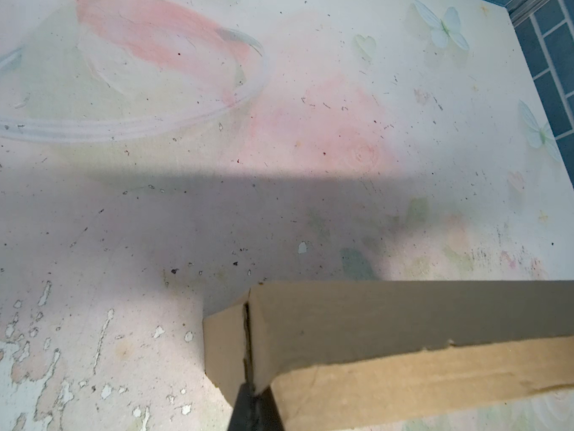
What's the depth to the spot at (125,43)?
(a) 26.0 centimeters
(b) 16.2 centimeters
a
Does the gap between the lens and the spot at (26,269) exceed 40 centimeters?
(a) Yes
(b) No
b
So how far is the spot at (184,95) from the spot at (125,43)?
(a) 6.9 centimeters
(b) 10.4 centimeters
a
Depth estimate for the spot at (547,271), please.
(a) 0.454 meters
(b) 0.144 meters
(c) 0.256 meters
a
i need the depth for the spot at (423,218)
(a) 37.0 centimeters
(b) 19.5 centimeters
a
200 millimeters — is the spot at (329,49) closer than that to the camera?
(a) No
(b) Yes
a
